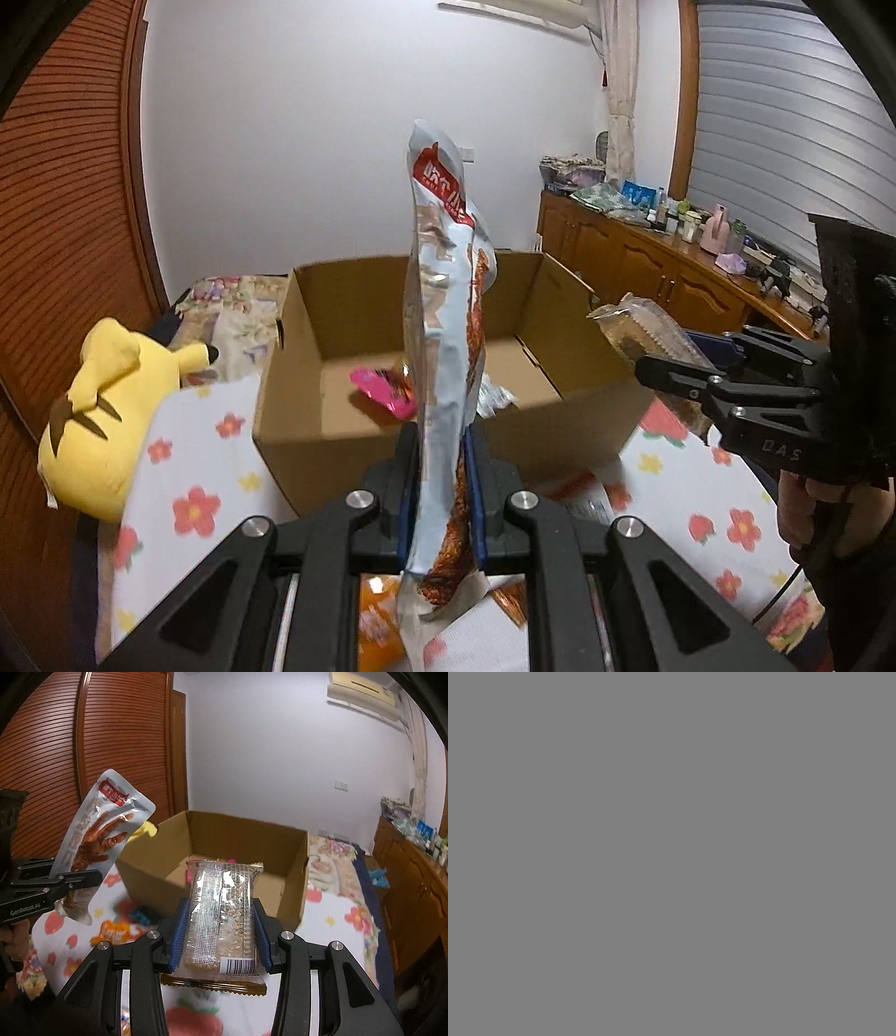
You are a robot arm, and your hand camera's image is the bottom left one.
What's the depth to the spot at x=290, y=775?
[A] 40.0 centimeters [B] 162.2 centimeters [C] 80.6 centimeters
B
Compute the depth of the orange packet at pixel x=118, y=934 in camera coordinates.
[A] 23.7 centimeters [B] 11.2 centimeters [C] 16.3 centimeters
A
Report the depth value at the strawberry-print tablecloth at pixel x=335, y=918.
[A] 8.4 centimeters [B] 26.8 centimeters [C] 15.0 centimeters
B
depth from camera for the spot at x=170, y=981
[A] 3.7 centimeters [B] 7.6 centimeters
B
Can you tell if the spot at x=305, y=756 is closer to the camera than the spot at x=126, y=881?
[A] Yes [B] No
B
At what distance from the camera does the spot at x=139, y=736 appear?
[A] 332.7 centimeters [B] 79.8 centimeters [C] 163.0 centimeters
B
